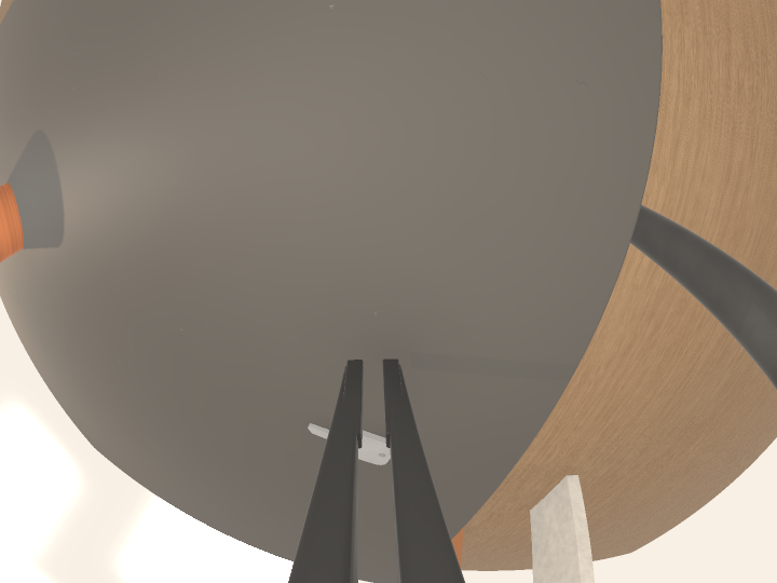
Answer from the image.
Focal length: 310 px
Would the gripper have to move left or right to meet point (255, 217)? To grasp point (255, 217), the jaws have to slide left.
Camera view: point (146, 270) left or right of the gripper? Aligning the TCP with point (146, 270) requires a shift to the left.
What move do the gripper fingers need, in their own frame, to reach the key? The gripper-frame move from the fingertips to the key is 0.004 meters left, 0.065 meters down and 0.008 meters forward.
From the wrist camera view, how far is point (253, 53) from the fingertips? Point (253, 53) lies roughly 0.116 meters from the fingertips.
